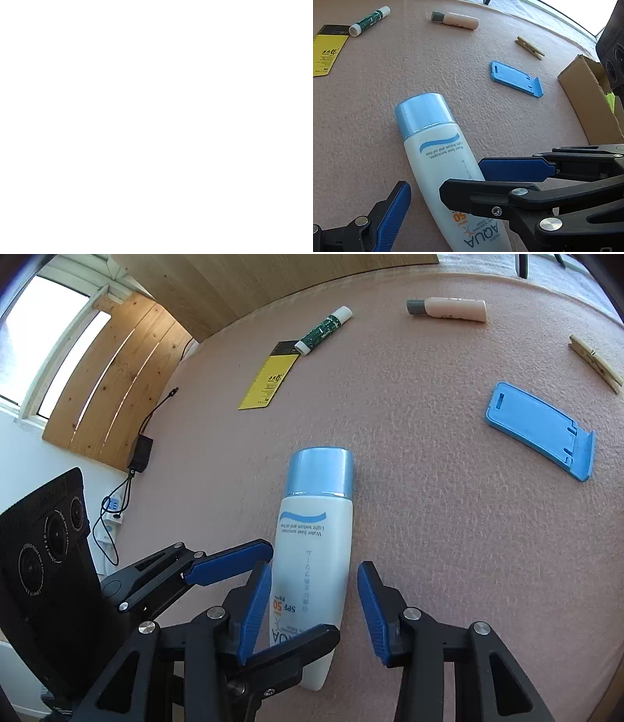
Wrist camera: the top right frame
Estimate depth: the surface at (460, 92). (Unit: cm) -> 19.1 centimetres
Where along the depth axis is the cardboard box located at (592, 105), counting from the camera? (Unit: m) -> 0.237 metres
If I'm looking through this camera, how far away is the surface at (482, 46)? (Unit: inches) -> 9.8 inches
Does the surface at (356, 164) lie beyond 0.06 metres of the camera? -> yes
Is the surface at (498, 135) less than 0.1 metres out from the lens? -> no
